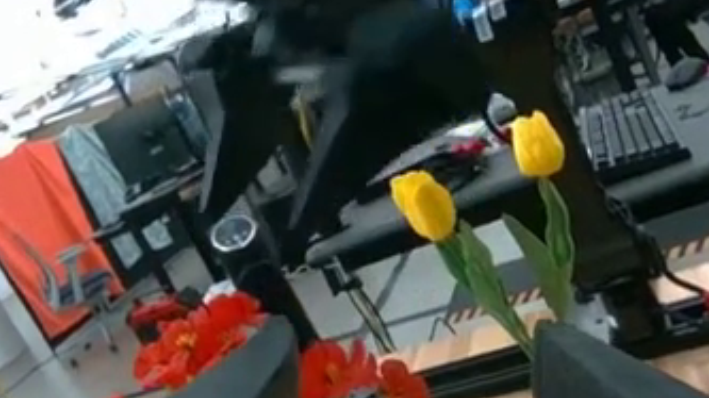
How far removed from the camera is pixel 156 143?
428.2 centimetres

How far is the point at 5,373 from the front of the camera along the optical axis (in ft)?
18.25

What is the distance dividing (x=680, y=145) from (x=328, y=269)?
0.60 m

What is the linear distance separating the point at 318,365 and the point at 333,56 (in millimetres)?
146

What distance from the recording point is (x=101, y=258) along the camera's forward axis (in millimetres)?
5588

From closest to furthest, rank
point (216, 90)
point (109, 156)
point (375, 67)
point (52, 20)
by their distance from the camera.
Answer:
point (375, 67) → point (216, 90) → point (109, 156) → point (52, 20)

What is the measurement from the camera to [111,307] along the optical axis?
5.70 m

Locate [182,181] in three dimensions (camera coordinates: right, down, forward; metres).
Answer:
(-1.080, -0.104, 4.327)

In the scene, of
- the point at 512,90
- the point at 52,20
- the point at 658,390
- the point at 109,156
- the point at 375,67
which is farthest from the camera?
the point at 52,20

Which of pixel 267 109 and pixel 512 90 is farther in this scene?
pixel 512 90

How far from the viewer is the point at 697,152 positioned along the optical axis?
104.0 centimetres

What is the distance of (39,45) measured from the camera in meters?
5.27

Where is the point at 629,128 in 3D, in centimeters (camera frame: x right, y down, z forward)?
(48.7, -12.4, 122.6)

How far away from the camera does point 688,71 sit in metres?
1.44

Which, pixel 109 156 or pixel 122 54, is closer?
pixel 109 156

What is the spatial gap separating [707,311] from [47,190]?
5.45 metres

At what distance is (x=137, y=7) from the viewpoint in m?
5.30

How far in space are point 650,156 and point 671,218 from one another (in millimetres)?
101

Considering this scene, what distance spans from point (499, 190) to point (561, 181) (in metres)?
0.41

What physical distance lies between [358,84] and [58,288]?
580.3 cm

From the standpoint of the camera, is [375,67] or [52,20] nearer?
[375,67]

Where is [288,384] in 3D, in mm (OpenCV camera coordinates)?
(-9, 25, 92)

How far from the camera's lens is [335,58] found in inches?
12.96
